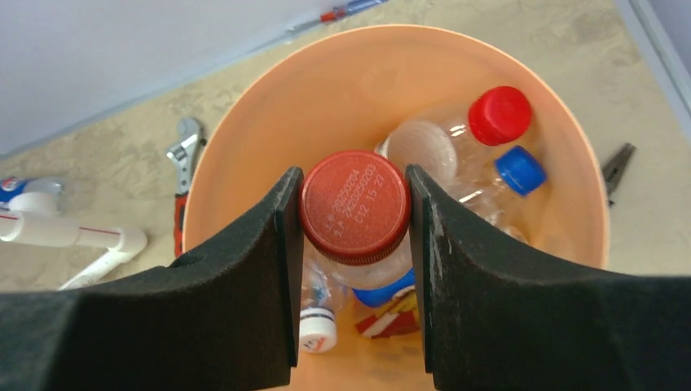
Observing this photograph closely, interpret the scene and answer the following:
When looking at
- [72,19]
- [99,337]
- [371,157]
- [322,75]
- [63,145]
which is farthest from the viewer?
[63,145]

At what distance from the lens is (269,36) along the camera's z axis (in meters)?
0.490

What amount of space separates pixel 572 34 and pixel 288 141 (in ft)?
1.465

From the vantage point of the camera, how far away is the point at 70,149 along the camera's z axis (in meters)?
0.562

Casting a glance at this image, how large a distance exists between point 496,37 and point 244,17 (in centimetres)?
35.1

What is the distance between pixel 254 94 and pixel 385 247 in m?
0.181

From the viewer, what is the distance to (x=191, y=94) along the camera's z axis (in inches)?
21.25

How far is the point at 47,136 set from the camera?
564 mm

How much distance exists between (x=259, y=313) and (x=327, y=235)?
4.4 centimetres

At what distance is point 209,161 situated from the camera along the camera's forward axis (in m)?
0.245

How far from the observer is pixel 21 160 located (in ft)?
1.915

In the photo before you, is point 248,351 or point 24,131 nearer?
point 248,351

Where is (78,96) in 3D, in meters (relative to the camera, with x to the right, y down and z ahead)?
(-0.399, -0.152, 0.510)

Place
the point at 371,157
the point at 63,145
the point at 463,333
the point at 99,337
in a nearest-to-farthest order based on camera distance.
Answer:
the point at 99,337
the point at 463,333
the point at 371,157
the point at 63,145

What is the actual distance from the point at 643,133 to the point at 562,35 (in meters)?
0.175

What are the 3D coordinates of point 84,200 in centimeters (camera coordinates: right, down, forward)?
(-40.9, 0.0, 53.3)

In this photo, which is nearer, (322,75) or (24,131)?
(322,75)

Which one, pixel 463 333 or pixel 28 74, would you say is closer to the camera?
pixel 463 333

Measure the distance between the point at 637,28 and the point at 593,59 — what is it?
0.060 m

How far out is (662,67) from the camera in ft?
1.417

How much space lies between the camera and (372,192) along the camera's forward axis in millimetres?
118

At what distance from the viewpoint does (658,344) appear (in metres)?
0.030

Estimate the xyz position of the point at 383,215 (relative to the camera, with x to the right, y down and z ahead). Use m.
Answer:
(0.010, 0.005, 0.115)
